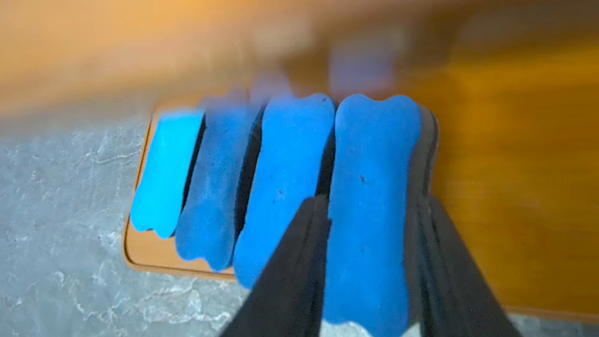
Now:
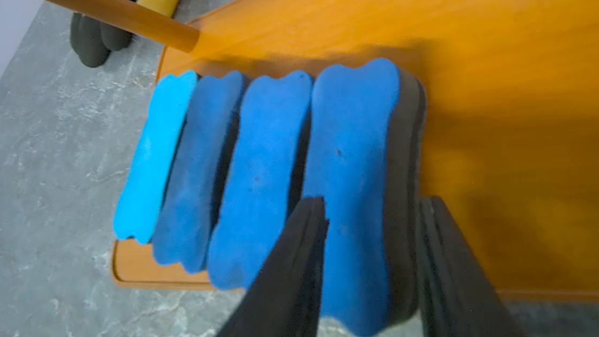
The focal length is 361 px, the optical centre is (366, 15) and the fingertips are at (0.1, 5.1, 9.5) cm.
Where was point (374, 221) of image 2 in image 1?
[396, 245]
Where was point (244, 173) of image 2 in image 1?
[268, 185]
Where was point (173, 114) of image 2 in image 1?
[188, 116]
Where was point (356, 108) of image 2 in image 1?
[379, 139]
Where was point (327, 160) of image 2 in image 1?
[351, 184]
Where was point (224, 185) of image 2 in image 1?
[248, 194]
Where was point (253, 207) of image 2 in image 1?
[278, 218]
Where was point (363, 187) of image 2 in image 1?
[385, 213]
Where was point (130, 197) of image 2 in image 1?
[147, 192]
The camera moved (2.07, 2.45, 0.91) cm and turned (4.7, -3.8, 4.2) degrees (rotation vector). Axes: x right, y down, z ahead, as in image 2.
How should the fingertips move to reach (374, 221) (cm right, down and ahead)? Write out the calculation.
Match in image 1: (396, 245)
Lens distortion: small
With the camera's turn undone = (396, 245) rotated by (-4.7, 3.8, -4.2) degrees = (442, 288)
Shift in x = 442 − 374 = 68 px
Pixels from centre = 442 − 366 = 76 px
Depth = (focal length × move right − pixels from centre × move ahead) / shift = (361 × 2.07 − 76 × 0.91) / 68 = (747.27 − 69.16) / 68 = 678.11 / 68 = 10.0 cm
Right of the camera ≈ 0.2 cm
Down from the camera ≈ 5.3 cm
Offset = (right, down, depth) − fingertips = (0.2, 5.3, 10.0) − (0.1, 5.1, 9.5) = (0.1, 0.2, 0.5) cm
If I closed now, would that point be between the fingertips? yes
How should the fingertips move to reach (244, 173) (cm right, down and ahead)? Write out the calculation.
Match in image 1: (268, 185)
Lens distortion: small
With the camera's turn undone = (268, 185) rotated by (-4.7, 3.8, -4.2) degrees = (304, 226)
Shift in x = 304 − 244 = 60 px
Pixels from centre = 304 − 366 = -62 px
Depth = (focal length × move right − pixels from centre × move ahead) / shift = (361 × 2.07 − (-62) × 0.91) / 60 = (747.27 − (-56.42)) / 60 = 803.69 / 60 = 13.4 cm
Right of the camera ≈ -4.5 cm
Down from the camera ≈ 5.5 cm
Offset = (right, down, depth) − fingertips = (-4.5, 5.5, 13.4) − (0.1, 5.1, 9.5) = (-4.6, 0.4, 3.9) cm
If I closed now, would that point be between the fingertips? no
